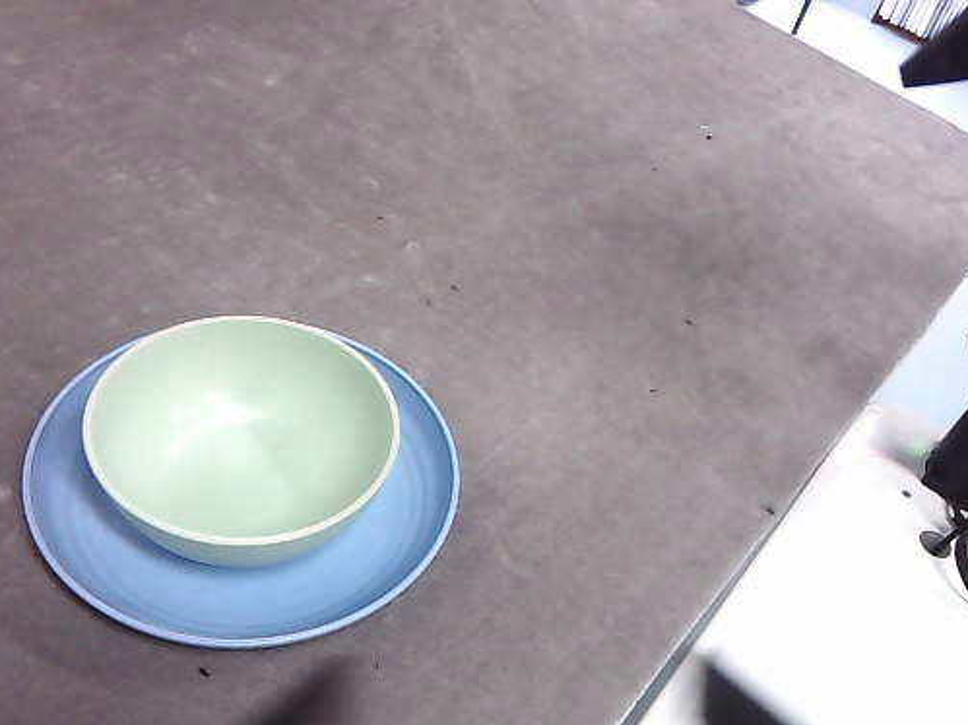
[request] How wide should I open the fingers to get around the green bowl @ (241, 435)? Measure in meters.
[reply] Roughly 0.132 meters
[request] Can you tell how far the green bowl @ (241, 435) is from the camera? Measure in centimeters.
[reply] Roughly 46.2 centimeters
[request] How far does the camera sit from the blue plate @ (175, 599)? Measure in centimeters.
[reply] Roughly 39.9 centimeters
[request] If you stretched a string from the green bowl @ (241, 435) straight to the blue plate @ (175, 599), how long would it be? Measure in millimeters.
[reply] Roughly 100 millimeters
